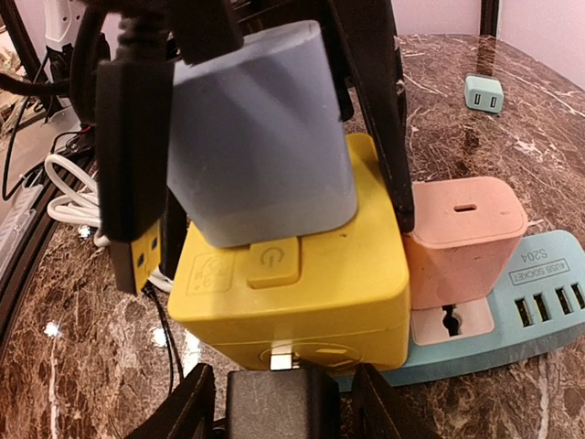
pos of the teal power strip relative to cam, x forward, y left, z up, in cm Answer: (9.9, -10.6, -3.3)
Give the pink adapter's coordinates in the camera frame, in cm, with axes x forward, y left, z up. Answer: (8.5, -5.7, 0.0)
